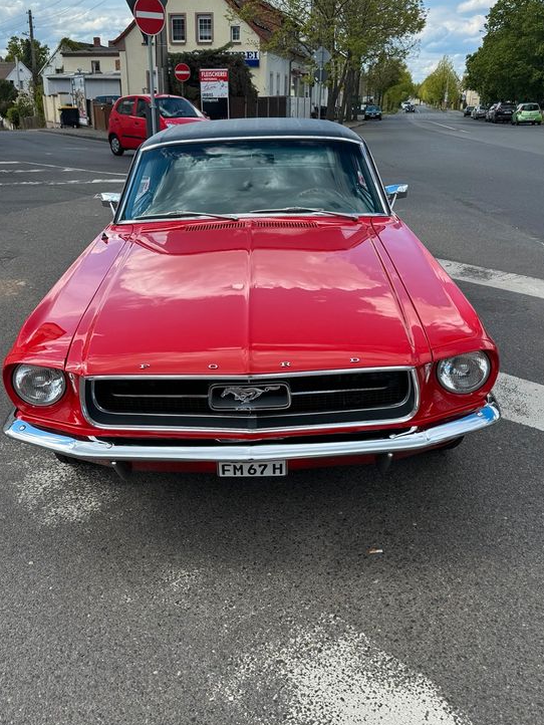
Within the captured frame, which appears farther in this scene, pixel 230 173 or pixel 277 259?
pixel 230 173

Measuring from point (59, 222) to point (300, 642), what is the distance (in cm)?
841

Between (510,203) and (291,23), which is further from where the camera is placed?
(291,23)

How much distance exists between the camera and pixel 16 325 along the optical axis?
5539 mm

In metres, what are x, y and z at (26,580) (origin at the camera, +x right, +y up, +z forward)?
(-0.94, -0.83, 2.72)

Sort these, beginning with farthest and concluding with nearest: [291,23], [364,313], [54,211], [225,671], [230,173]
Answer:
[291,23], [54,211], [230,173], [364,313], [225,671]

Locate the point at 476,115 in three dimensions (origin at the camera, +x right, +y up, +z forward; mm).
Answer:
(20676, 24971, 70858)

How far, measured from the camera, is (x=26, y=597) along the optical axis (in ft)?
8.63

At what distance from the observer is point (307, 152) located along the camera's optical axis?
13.8ft

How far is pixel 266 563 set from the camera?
2821mm

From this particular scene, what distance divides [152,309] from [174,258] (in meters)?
0.57

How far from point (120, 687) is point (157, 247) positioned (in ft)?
6.72

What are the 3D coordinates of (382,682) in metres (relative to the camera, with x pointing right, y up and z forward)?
(0.35, -1.01, 2.28)

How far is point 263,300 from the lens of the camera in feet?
9.28

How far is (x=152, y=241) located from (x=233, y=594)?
72.6 inches

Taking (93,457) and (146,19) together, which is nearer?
(93,457)

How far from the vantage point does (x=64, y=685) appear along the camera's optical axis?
225 cm

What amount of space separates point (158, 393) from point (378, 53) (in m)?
45.8

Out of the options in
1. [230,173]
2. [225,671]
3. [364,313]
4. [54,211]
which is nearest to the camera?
[225,671]

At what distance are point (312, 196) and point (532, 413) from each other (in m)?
1.76

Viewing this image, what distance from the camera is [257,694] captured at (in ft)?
7.30

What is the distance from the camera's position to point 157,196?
412 cm

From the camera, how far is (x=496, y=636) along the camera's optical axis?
8.01 ft
